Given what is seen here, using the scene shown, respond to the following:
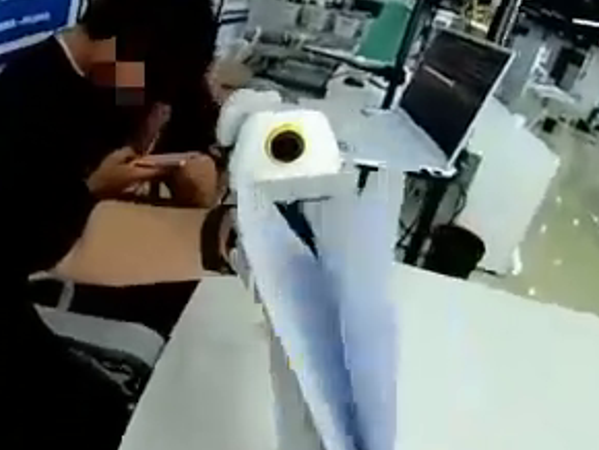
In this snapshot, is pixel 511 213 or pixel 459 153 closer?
pixel 459 153

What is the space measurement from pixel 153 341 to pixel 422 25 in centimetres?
136.0

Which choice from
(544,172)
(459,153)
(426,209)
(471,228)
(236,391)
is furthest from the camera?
(471,228)

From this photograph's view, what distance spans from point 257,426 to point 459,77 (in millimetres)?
709

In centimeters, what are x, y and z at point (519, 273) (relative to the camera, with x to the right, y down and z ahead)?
(136.9, 28.8, 246.5)

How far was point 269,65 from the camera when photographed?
4.385 meters

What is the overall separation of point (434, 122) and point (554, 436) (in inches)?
24.17

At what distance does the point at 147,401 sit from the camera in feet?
1.338

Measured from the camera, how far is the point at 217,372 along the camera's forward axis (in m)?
0.461

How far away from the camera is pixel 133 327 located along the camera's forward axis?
590 mm

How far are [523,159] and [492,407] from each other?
68.18 inches

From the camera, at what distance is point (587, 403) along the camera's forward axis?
493 millimetres

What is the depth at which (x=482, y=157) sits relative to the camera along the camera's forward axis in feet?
6.370

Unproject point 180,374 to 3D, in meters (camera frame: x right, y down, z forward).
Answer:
(-0.136, 0.159, 0.448)

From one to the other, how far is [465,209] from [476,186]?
13.1 cm

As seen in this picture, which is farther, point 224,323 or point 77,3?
point 77,3

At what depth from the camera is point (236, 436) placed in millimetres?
394

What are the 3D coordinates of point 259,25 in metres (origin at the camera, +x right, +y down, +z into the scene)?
(-0.483, -2.025, 4.113)

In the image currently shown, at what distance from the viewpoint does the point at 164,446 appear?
36.8cm

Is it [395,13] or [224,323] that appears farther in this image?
[395,13]

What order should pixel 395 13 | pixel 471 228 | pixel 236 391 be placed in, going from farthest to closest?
pixel 471 228 → pixel 395 13 → pixel 236 391

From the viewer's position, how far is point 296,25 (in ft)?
14.765

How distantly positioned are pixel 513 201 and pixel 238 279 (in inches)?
70.67
